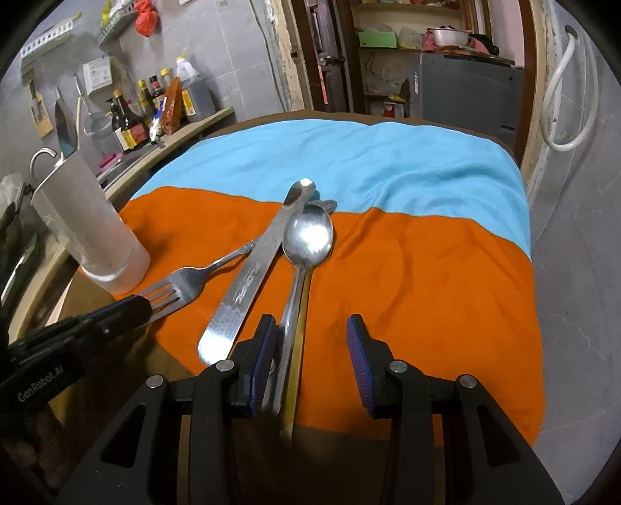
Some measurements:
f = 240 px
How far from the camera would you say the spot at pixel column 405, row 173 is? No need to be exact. 19 centimeters
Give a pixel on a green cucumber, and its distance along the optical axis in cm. I don't see a green cucumber.
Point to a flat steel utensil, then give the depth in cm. column 248, row 280, 15 centimeters
